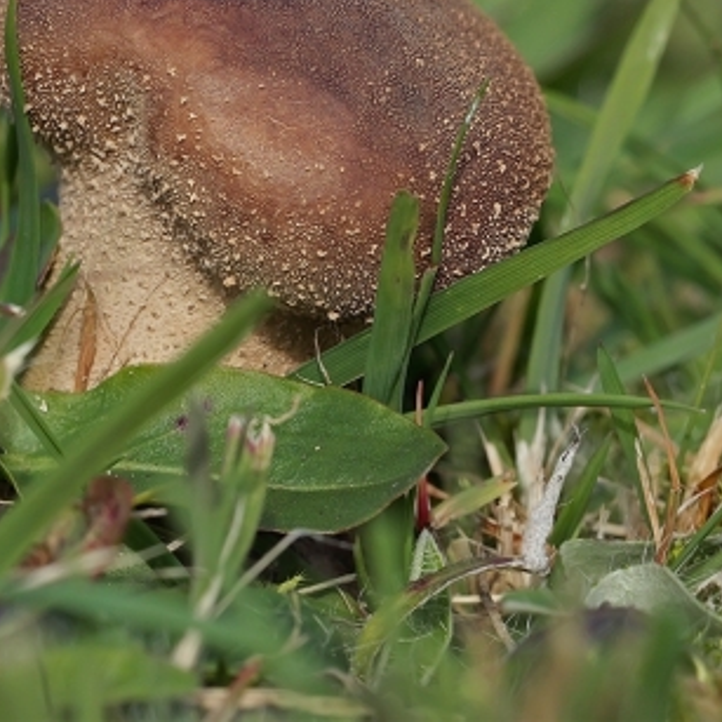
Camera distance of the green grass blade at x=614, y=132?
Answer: Its depth is about 19.8 cm.
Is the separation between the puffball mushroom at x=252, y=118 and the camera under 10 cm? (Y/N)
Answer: N
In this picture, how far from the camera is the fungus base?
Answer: It's roughly 17.7 cm from the lens.
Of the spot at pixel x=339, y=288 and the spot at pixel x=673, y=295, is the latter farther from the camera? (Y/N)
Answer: Y
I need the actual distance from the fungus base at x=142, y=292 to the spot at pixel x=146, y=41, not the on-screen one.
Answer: Straight line: 2.3 cm.
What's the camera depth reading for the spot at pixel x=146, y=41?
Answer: The spot at pixel x=146, y=41 sits about 16.3 cm away.
